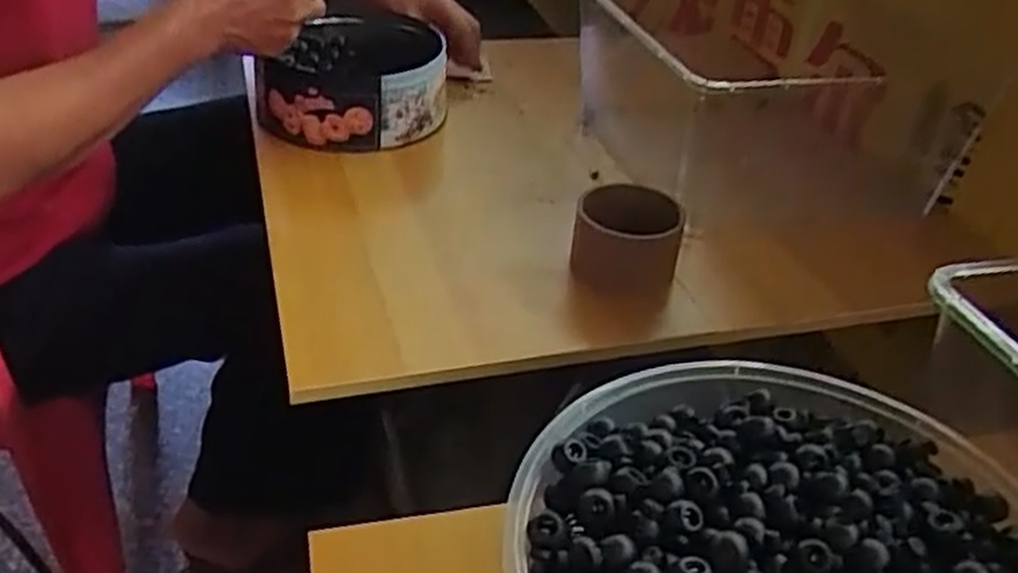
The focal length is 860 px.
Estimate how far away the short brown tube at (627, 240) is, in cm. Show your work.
Edge pixels: (571, 240), (682, 240)
True size ≈ 8.7 cm
Size in the image = 682 - 571 = 111 px
Distance from the camera = focal length × true size / size in the image = 860 × 8.7 / 111 = 67.4 cm
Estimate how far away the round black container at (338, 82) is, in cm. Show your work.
Edge pixels: (254, 82), (446, 82)
True size ≈ 19.6 cm
Size in the image = 446 - 254 = 192 px
Distance from the camera = focal length × true size / size in the image = 860 × 19.6 / 192 = 87.8 cm
